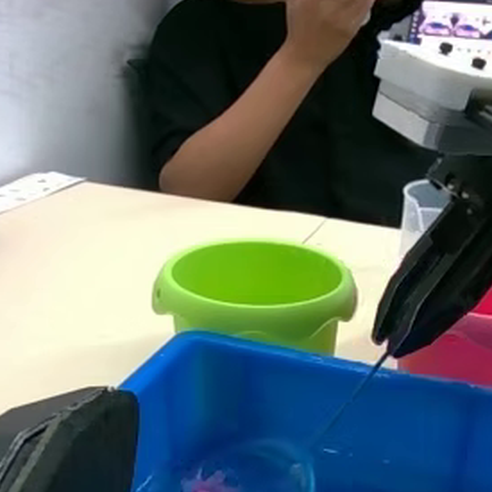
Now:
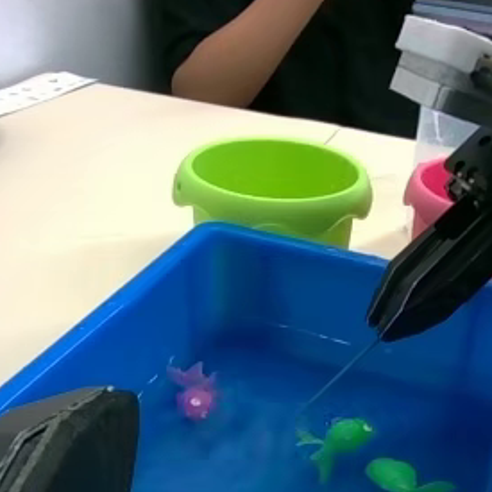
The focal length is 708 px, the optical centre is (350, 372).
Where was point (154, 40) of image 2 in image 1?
[143, 139]
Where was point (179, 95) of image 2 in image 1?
[166, 191]
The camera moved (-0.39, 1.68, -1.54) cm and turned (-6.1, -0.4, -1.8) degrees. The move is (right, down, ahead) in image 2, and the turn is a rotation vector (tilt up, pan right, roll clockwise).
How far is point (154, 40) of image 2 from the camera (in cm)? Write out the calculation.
Match in image 1: (143, 139)
Lens distortion: small
With the camera's turn undone = (143, 139) rotated by (6.1, 0.4, 1.8) degrees = (149, 46)
Shift in y = 46 − 40 = 6 px, too small to triangulate
Depth ≈ 91.6 cm
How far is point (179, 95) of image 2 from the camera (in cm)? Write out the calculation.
Match in image 1: (166, 191)
Lens distortion: small
With the camera's turn undone = (166, 191) rotated by (6.1, 0.4, 1.8) degrees = (172, 103)
Shift in y = 103 − 95 = 8 px, too small to triangulate
Depth ≈ 88.0 cm
